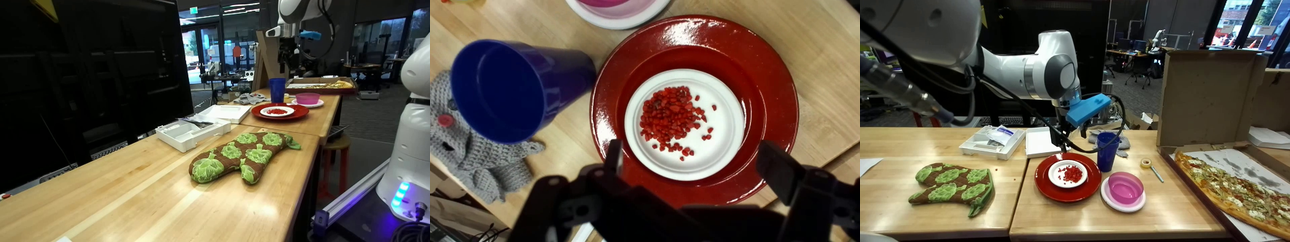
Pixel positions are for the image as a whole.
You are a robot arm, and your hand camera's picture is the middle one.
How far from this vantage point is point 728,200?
0.337m

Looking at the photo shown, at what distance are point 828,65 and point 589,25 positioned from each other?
29.2 centimetres

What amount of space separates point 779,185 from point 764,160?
0.069ft

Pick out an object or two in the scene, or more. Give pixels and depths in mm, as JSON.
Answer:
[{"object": "cup", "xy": [518, 91], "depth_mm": 263}, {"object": "white plate", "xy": [722, 148], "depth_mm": 324}, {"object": "grey knit", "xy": [494, 157], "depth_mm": 377}, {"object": "red plate", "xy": [779, 84], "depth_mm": 282}]

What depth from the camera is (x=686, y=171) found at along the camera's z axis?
34.3 centimetres

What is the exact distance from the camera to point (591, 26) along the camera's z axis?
0.320 meters

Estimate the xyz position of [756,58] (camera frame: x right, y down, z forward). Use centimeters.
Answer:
(12.6, -7.1, 27.9)

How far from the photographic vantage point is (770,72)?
28.1 centimetres

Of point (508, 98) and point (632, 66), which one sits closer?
point (508, 98)

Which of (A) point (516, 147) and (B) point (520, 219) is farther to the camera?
(A) point (516, 147)

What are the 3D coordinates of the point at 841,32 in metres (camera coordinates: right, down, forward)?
(0.217, -0.098, 0.272)

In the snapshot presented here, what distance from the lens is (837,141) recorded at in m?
0.308

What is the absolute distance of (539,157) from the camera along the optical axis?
1.304 feet

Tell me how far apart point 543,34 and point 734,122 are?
27.8 centimetres

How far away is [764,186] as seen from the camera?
1.049 feet

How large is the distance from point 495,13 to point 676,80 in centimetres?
26.6

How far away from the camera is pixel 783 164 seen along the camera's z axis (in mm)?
130

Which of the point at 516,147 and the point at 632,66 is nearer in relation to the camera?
the point at 632,66
